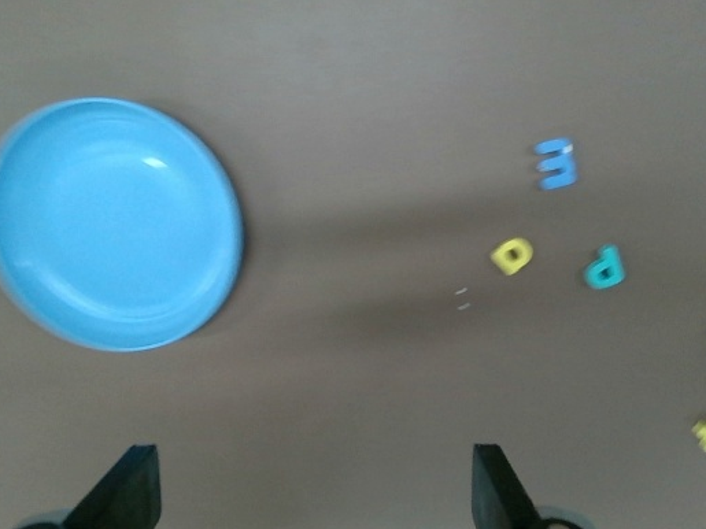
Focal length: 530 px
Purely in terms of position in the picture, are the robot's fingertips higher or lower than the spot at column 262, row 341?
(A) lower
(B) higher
(A) lower

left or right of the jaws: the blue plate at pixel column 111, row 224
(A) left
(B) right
(A) left

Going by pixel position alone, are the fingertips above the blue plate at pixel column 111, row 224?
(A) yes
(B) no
(B) no

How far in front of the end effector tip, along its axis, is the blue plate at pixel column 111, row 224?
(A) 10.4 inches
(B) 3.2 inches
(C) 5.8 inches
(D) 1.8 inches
(A) 10.4 inches

